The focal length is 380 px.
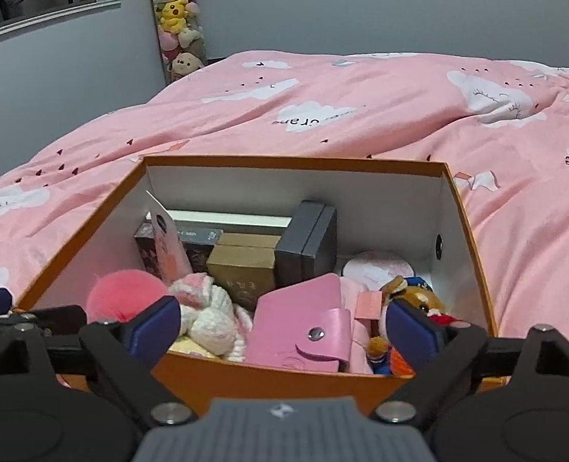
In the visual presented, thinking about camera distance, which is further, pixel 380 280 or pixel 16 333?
pixel 380 280

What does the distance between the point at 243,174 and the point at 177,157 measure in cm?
7.0

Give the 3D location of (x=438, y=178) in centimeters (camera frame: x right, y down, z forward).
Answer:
(13.8, -4.5, 32.1)

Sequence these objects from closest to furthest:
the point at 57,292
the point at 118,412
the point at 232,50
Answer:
the point at 118,412, the point at 57,292, the point at 232,50

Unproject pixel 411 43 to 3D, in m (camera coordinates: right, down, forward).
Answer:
(0.661, -0.962, 1.728)

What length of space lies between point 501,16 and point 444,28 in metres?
0.325

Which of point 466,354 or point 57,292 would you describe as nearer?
point 466,354

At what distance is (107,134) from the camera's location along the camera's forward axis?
0.694m

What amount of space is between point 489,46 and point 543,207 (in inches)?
70.26

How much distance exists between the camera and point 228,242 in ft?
1.119

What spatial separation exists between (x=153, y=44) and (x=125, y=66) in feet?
0.956

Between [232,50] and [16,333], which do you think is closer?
[16,333]

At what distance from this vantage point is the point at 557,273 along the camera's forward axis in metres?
0.242

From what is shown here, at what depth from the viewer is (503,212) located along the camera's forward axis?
1.086 ft

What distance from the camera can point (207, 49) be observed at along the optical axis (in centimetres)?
208.0

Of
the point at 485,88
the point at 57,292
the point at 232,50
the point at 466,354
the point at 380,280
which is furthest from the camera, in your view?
the point at 232,50

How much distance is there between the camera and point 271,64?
112.7cm

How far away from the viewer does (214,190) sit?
37.5cm

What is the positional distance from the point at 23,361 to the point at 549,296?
30.2 cm

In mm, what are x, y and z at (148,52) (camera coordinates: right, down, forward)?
(-790, -1024, 1950)

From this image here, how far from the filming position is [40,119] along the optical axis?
4.446ft

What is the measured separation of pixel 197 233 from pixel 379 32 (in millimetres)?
1826

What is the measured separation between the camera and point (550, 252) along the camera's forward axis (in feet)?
0.868
